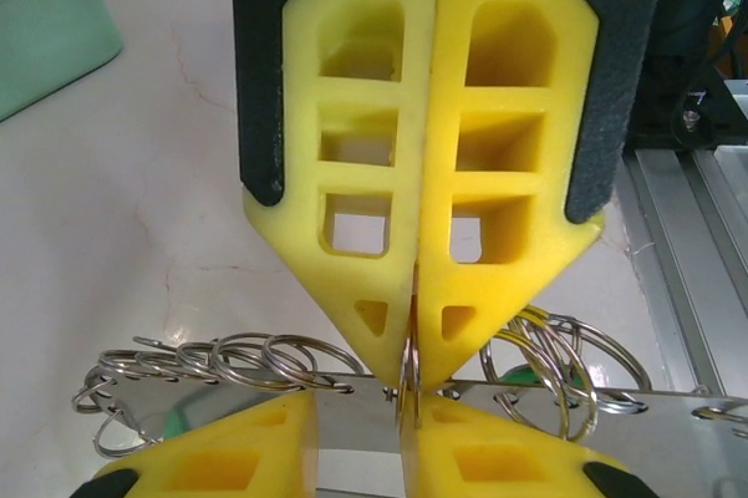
Prompt: Camera view: the mint green pouch left or right of the gripper?
Response: Left

Prompt: depth from camera for the mint green pouch
[m]
Response: Approximately 0.341 m

Prompt: Compute the up-down displacement of the mint green pouch from the gripper's pointing axis in the gripper's frame. [m]
Response: Up: 0.056 m

